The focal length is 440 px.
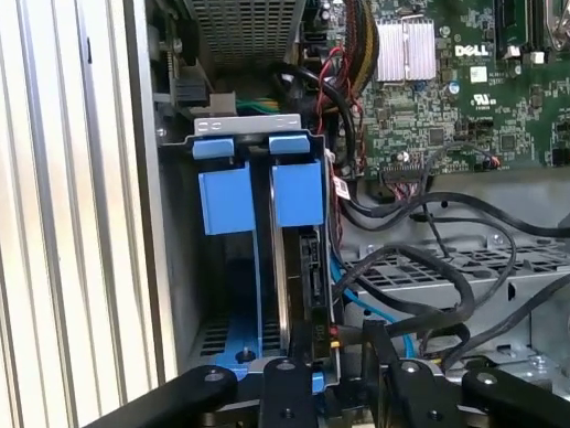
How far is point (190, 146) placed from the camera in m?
0.18

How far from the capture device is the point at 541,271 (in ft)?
0.85

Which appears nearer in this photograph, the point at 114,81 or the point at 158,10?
the point at 158,10

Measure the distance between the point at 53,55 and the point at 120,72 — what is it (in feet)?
0.16

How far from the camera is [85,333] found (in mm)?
338

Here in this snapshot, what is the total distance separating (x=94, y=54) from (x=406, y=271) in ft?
0.90

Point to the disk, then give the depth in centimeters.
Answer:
(307,268), 19.1 centimeters

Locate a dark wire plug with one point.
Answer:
[351, 348]

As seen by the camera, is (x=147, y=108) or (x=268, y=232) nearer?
(x=147, y=108)

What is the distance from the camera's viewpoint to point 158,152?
0.556ft

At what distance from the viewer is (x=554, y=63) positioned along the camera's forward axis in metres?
0.33

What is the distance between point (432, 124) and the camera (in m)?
0.32

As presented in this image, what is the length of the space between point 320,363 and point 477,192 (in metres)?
0.22

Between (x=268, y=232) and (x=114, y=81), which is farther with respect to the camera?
(x=114, y=81)

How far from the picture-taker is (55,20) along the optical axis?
32.2cm

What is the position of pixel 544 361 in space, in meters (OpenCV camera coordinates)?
(0.144, 0.082, 0.236)

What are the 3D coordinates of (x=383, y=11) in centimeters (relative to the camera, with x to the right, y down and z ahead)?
(7.2, -14.8, 31.3)

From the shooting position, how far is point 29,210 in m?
0.33

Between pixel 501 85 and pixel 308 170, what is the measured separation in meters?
0.23

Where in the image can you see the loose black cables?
[465,298]
